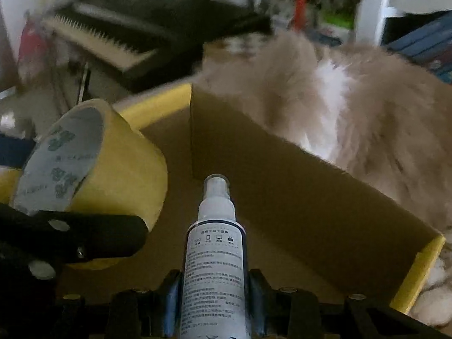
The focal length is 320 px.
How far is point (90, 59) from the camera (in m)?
0.67
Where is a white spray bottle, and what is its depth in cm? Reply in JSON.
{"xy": [214, 333], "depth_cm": 9.6}
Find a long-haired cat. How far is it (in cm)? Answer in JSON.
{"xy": [368, 112], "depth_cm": 30.4}
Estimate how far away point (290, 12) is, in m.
0.67
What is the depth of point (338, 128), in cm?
29.9
